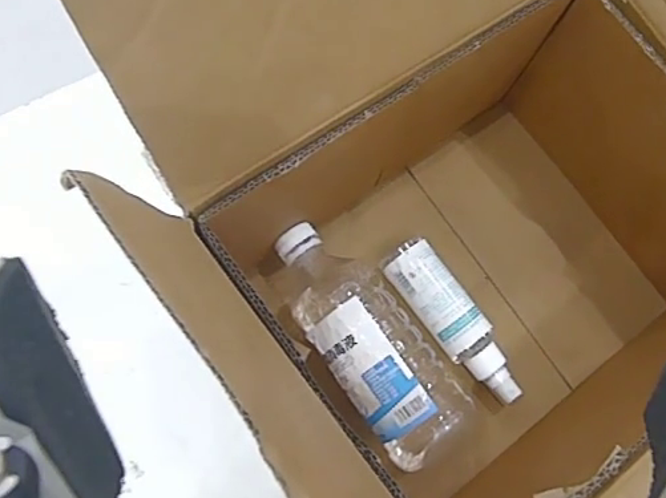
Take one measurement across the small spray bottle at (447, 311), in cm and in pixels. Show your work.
True size ≈ 13.9 cm
Edges: (398, 248), (516, 399)
Size in the image = √((516 − 398)² + (399 − 248)²) = 192 px
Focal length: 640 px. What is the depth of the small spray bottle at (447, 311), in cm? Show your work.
Distance = focal length × true size ÷ size in the image = 640 × 13.9 ÷ 192 = 46.3 cm
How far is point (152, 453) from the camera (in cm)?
43.3
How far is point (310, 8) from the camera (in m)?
0.296
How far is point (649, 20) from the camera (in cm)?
39.3
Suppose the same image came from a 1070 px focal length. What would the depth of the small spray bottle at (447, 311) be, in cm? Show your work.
Distance = focal length × true size ÷ size in the image = 1070 × 13.9 ÷ 192 = 77.5 cm
